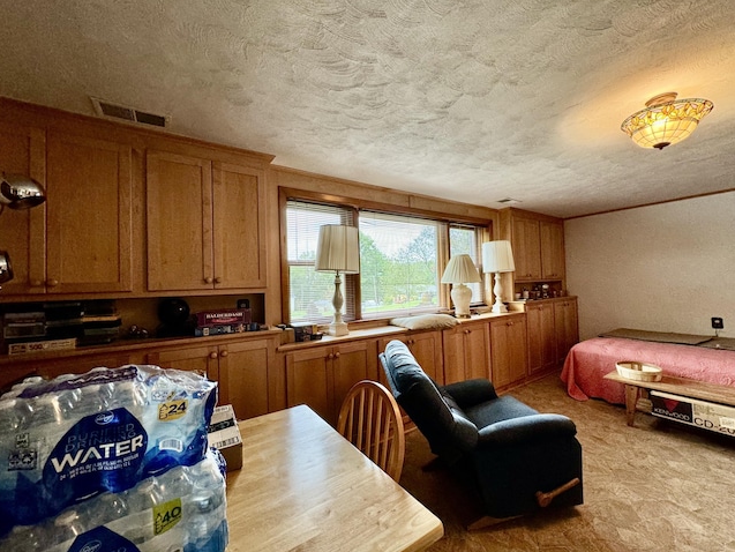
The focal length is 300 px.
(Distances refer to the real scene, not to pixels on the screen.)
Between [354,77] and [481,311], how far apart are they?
3.32 m

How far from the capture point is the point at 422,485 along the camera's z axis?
204 centimetres

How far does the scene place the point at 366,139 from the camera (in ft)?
6.67

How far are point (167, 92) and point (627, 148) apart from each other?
10.2ft

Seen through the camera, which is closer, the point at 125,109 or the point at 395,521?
the point at 395,521

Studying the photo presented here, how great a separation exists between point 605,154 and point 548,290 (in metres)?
2.84

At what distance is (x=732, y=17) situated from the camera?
111 cm

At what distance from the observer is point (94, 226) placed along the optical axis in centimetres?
166

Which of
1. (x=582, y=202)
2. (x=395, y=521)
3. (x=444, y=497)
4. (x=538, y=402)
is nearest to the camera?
(x=395, y=521)

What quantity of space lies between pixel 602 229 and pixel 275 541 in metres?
5.63

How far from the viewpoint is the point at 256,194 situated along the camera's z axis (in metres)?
2.19

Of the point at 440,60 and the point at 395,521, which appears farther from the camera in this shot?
the point at 440,60

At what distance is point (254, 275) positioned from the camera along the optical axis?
2.16m

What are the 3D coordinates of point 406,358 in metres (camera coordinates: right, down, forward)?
(0.23, 0.49, 1.76)

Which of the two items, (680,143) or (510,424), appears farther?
(680,143)

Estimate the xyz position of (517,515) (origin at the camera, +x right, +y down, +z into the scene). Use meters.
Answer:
(0.84, 1.33, 1.65)

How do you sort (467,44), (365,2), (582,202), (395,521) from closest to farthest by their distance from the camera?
(395,521) → (365,2) → (467,44) → (582,202)

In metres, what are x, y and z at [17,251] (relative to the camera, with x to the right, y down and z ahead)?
(-1.77, -0.13, 1.50)

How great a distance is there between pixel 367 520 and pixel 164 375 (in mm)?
661

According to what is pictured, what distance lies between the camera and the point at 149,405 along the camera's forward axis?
648mm

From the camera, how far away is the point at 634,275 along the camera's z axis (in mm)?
4321

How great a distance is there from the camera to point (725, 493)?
1855 millimetres

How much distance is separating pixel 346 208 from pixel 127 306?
1.90 metres
